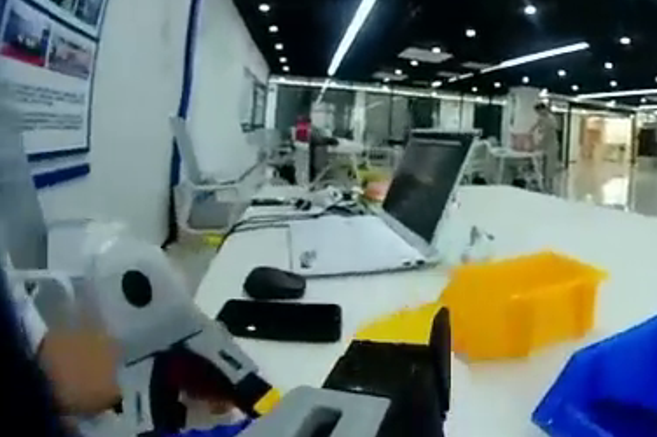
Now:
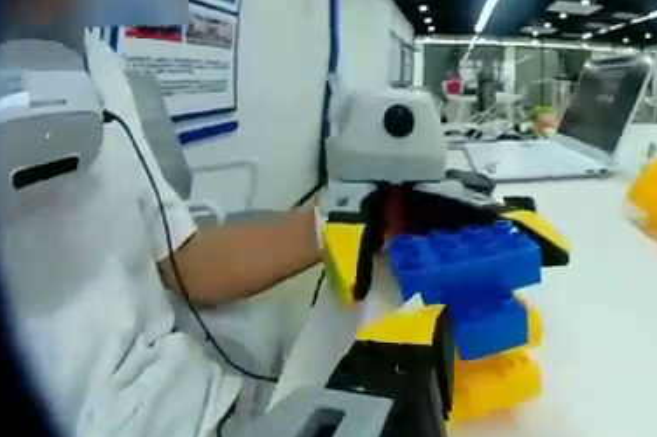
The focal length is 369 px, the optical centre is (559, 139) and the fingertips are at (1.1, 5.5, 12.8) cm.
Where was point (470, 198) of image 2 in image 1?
[226, 365]
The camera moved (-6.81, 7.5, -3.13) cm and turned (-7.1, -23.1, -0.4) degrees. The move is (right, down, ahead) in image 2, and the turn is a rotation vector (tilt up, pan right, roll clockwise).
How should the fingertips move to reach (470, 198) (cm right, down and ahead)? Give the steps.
Match in image 1: (226, 365)
Lens distortion: too large to triangulate
Depth ≈ 22.4 cm
Right of the camera ≈ -5.5 cm
Down from the camera ≈ 3.7 cm
Offset = (right, down, depth) - fingertips = (-5.5, 3.7, 22.4) - (1.1, 5.5, 12.8) = (-6.6, -1.8, 9.6) cm
If I closed now, would that point be between the fingertips? no
